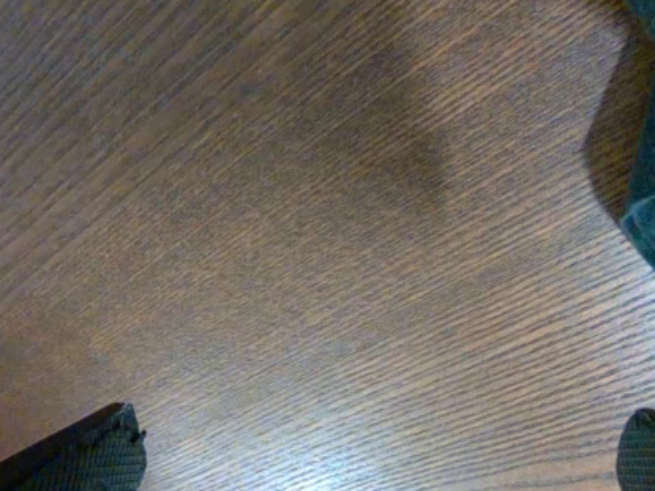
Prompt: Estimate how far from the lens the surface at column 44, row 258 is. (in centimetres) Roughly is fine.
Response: around 19 cm

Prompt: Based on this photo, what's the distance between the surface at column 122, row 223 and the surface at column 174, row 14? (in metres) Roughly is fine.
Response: around 0.07 m

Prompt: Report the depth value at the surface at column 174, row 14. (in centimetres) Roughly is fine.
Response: around 14 cm

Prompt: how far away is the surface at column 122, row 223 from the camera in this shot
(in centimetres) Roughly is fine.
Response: around 18 cm

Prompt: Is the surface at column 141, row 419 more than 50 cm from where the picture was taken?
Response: no

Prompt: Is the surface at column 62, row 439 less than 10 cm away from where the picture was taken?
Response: yes

